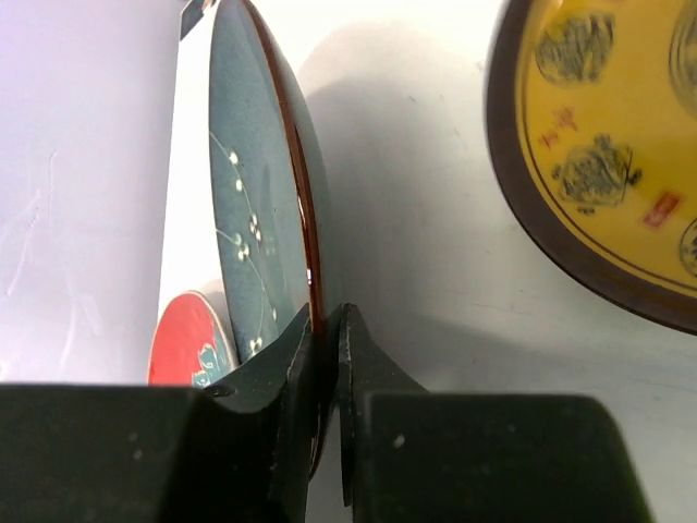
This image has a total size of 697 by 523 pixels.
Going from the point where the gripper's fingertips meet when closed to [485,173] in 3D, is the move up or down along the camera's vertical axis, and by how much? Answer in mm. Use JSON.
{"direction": "up", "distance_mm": 53}

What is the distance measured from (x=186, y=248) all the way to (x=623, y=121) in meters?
0.398

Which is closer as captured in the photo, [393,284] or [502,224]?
[502,224]

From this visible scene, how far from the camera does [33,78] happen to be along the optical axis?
444 millimetres

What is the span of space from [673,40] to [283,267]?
0.539 ft

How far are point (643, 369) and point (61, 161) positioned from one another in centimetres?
54.6

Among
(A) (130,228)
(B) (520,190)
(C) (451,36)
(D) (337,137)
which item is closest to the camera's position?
(B) (520,190)

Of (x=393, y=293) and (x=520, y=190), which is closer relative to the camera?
(x=520, y=190)

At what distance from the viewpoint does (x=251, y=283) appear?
0.852 ft

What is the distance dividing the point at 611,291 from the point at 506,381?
2.07 inches

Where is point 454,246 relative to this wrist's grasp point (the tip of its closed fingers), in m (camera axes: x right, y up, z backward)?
(0.050, 0.025, -0.026)

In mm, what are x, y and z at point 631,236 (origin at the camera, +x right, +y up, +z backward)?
(80, 9, -120)

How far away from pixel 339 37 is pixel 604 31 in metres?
0.159

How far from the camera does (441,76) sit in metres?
0.186

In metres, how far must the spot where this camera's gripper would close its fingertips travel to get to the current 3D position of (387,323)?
0.059

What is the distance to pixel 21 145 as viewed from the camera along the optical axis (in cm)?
44.1

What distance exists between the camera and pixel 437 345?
0.586 ft

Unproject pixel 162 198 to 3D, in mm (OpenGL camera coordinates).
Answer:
(-232, 86, -530)

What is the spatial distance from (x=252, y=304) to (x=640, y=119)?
0.686ft

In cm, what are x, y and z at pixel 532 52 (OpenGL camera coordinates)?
(6.2, 7.3, -14.3)

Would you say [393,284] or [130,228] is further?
[130,228]

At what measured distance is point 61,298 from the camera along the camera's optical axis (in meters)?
0.471

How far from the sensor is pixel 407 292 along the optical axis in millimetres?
194

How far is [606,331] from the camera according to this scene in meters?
0.129

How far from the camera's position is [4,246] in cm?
43.8

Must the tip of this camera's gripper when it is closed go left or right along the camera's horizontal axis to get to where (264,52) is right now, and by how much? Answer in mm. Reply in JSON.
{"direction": "left", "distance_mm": 18}

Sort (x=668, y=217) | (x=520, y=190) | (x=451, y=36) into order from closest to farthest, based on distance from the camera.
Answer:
(x=668, y=217)
(x=520, y=190)
(x=451, y=36)
